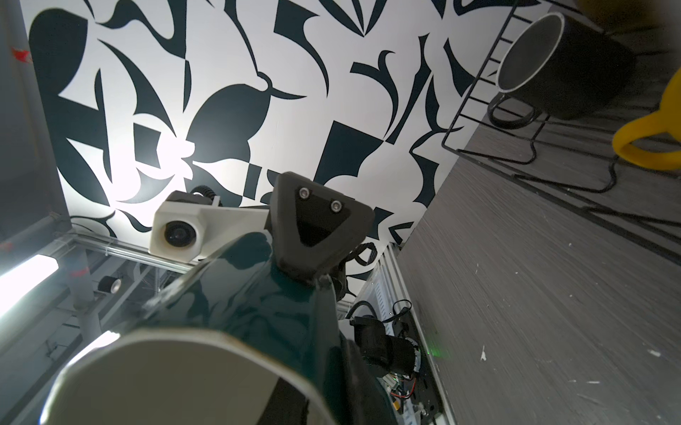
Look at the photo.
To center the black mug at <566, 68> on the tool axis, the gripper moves 10in to the right and 4in up.
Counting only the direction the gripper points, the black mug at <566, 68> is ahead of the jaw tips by 9in.
